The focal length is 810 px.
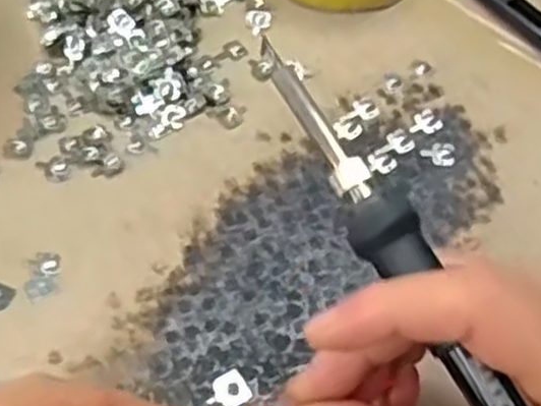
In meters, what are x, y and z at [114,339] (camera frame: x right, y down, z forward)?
(-0.063, 0.055, 0.326)

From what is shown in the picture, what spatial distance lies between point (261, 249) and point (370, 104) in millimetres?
99

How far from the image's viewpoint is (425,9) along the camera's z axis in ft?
1.456

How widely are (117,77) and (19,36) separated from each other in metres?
0.062

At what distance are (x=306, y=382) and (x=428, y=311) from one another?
0.197ft

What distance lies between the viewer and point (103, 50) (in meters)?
0.406

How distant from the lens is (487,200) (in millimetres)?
376

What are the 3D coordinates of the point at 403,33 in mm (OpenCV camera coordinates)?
(70, -89, 434)

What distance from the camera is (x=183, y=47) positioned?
0.414 meters

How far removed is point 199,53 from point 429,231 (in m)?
0.149

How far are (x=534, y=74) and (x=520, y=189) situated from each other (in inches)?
2.97

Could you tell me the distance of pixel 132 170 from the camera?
37.5cm

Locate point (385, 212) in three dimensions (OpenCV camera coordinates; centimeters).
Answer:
(3.5, 0.3, 24.8)

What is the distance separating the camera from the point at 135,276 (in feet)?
1.124

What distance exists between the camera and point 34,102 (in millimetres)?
395

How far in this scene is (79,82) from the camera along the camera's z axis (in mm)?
401

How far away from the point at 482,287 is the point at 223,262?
15.3 centimetres

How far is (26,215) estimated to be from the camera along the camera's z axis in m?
0.357
